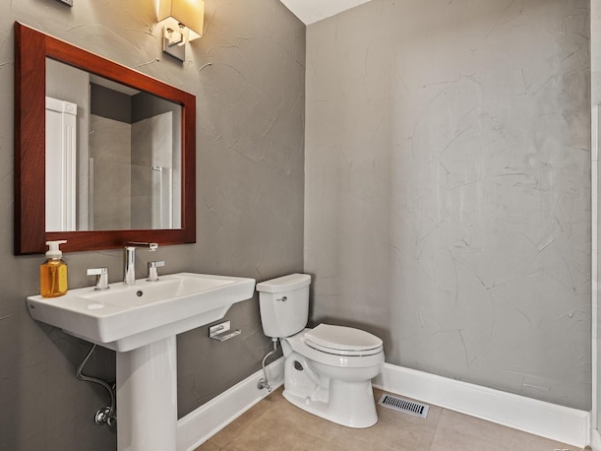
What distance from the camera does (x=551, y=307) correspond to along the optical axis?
1732 mm

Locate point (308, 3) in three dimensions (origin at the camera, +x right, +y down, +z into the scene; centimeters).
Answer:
(5, -147, 224)

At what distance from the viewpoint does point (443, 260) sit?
6.55 feet

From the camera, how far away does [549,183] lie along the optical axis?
68.0 inches

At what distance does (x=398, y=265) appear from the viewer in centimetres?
213

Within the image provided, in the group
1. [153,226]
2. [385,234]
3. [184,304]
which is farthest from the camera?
[385,234]

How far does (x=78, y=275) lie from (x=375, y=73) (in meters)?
2.00

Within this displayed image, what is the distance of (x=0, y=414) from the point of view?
41.0 inches

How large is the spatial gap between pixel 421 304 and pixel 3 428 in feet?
6.38

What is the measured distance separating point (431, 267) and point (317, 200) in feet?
2.93

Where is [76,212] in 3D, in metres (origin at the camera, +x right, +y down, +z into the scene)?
(-0.80, -0.05, 1.22)

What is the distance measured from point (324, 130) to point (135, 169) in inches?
54.2

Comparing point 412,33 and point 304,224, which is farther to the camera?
point 304,224

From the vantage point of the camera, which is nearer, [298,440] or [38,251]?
[38,251]

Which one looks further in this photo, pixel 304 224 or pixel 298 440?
pixel 304 224

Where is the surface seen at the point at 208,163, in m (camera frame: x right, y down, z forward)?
(-0.47, -0.31, 1.72)

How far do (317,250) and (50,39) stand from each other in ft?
5.91

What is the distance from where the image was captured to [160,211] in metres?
1.52

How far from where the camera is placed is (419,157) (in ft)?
6.74

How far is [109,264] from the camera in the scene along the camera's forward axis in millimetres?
1313

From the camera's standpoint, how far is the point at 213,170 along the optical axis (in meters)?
1.75

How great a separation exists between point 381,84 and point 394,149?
0.44 m

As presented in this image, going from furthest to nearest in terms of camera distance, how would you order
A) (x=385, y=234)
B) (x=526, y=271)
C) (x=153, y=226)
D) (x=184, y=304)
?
(x=385, y=234) > (x=526, y=271) > (x=153, y=226) > (x=184, y=304)
